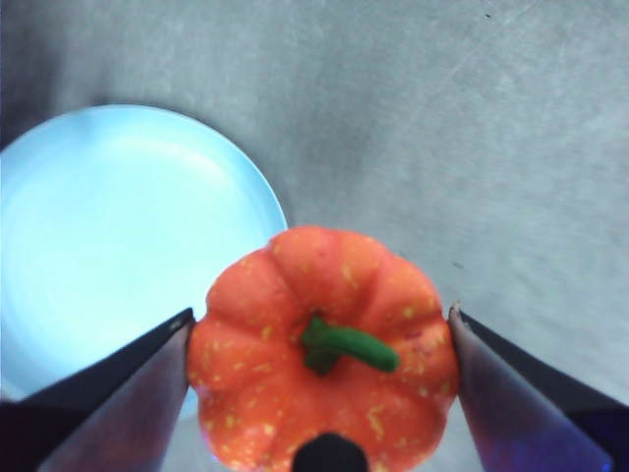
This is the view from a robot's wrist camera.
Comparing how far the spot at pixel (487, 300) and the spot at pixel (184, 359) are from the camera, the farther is the spot at pixel (487, 300).
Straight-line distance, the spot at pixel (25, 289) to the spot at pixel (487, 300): 0.359 m.
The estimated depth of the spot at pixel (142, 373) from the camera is 0.097 m.
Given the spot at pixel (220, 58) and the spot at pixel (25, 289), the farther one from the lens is the spot at pixel (220, 58).
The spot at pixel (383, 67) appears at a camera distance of 0.390 m.
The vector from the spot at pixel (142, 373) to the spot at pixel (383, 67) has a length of 0.354 m.
